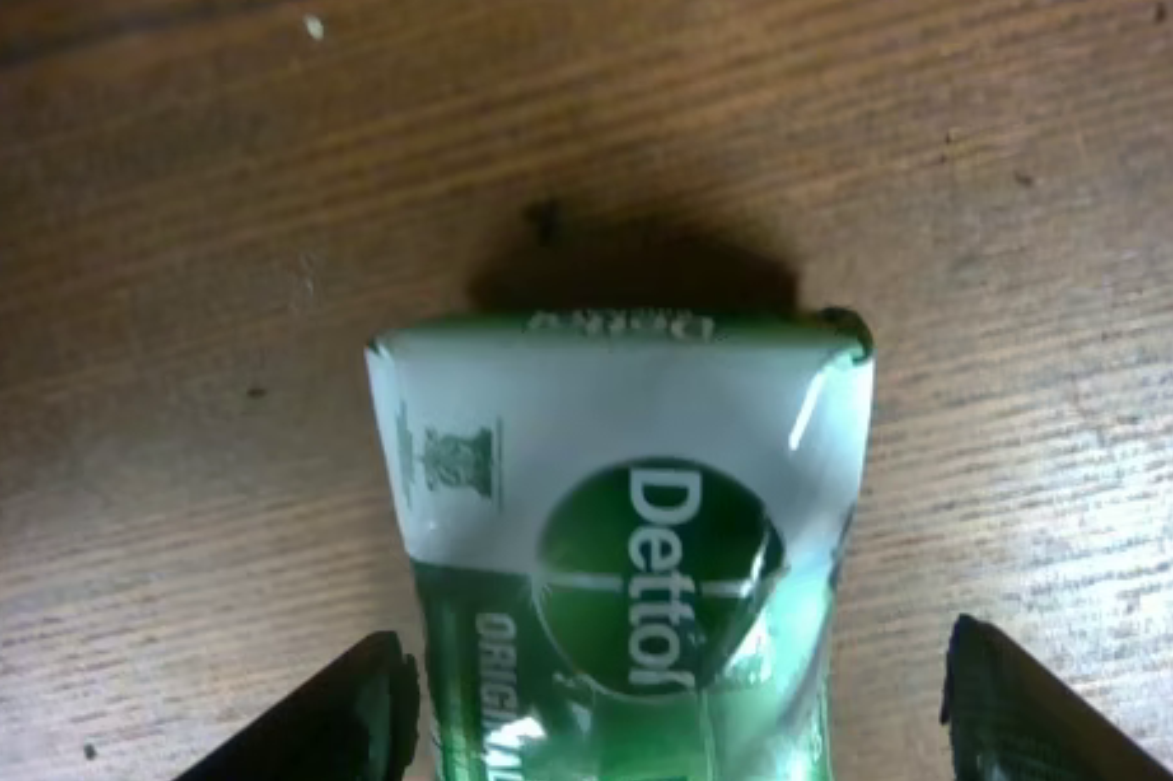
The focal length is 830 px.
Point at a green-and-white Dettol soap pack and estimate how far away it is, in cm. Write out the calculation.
Pixel: (622, 443)
Opposite edges: (416, 573), (835, 573)
Apparent size = 835 − 416 = 419 px
True size ≈ 4.4 cm
Distance = focal length × true size / apparent size = 830 × 4.4 / 419 = 8.7 cm
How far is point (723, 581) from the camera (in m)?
0.084
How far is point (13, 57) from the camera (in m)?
0.107
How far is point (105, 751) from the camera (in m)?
0.137
